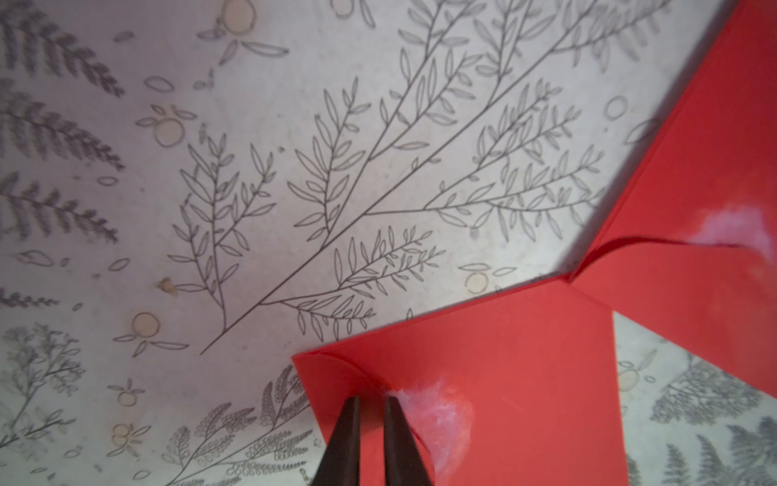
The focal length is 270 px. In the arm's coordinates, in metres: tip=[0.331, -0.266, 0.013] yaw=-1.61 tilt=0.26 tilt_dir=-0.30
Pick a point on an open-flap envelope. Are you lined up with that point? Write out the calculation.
Open-flap envelope: pixel (700, 195)
Spot straight below the gripper: (379, 403)
Gap right in the picture ≈ 0.100 m
Gap up in the picture ≈ 0.067 m
Picture right, in the arm's axes = (cos(yaw), sin(yaw)) = (cos(-1.61), sin(-1.61)) = (-0.039, -0.999)
Picture up, in the arm's axes = (-sin(yaw), cos(yaw)) = (0.999, -0.039)
Move = gap right × picture right + gap up × picture up = 0.100 × (-0.039, -0.999) + 0.067 × (0.999, -0.039) = (0.063, -0.103) m
New position = tip + move = (0.331, -0.266) + (0.063, -0.103) = (0.394, -0.369) m
Length of the move = √(0.063² + (-0.103)²) = 0.121 m
Lined up (within 0.02 m)? 0.121 ≥ 0.02, so no
